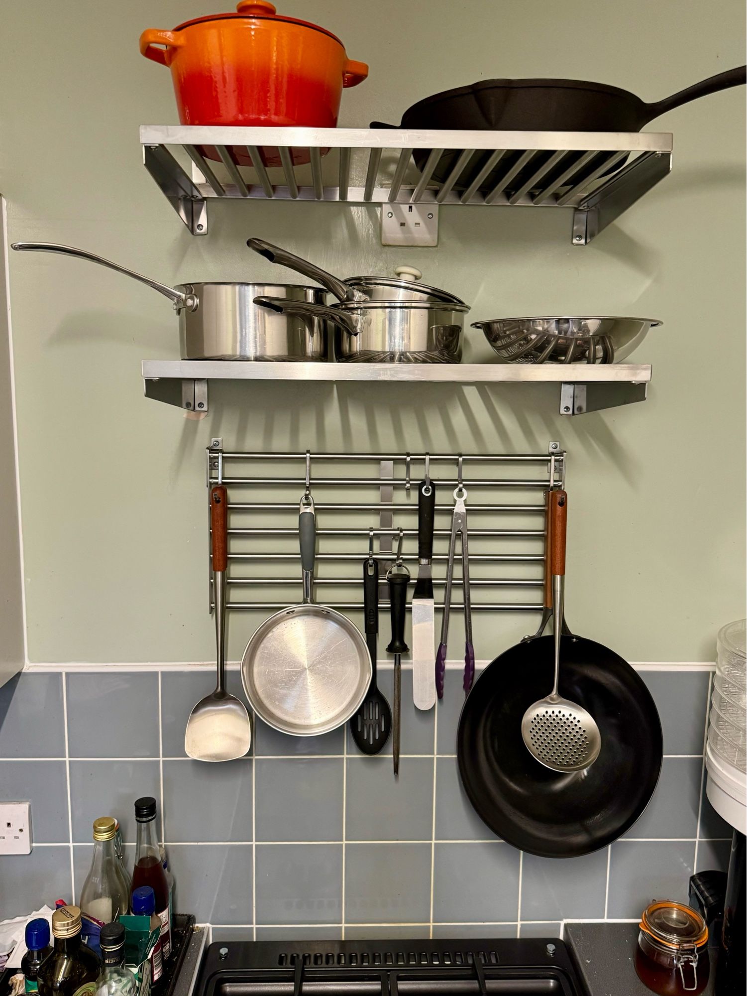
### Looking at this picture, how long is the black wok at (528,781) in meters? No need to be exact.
Roughly 0.6 m

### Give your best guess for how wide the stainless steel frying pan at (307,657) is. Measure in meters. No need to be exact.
Roughly 0.2 m

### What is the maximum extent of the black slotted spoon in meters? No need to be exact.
Roughly 0.3 m

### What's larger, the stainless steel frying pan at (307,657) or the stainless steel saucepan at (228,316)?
The stainless steel saucepan

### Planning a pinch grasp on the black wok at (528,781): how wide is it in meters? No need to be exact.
Roughly 0.3 m

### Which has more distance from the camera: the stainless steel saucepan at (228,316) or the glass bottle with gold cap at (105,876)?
The glass bottle with gold cap

